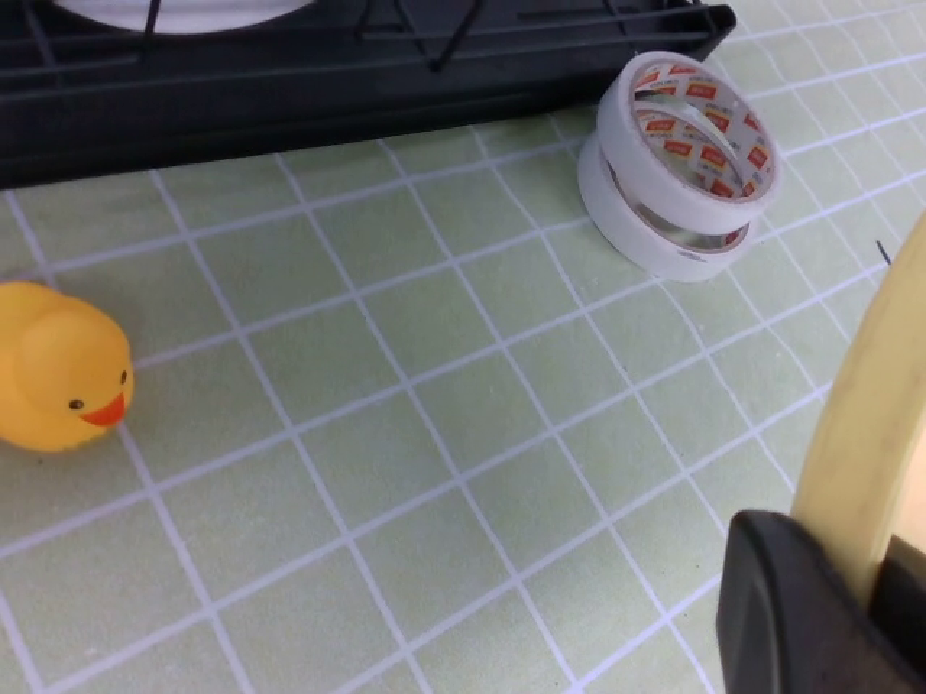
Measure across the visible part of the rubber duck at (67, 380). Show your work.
Physical size ≈ 4.8 cm
Edges: (67, 297), (67, 448)
Apparent size = 448 - 297 = 151 px
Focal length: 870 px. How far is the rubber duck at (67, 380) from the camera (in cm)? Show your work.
Depth = focal length * physical size / apparent size = 870 * 4.8 / 151 = 27.7 cm
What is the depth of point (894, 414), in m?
0.10
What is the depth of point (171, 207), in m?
0.33
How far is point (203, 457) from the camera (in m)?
0.29
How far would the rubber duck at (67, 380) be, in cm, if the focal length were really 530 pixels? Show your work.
Depth = focal length * physical size / apparent size = 530 * 4.8 / 151 = 16.8 cm
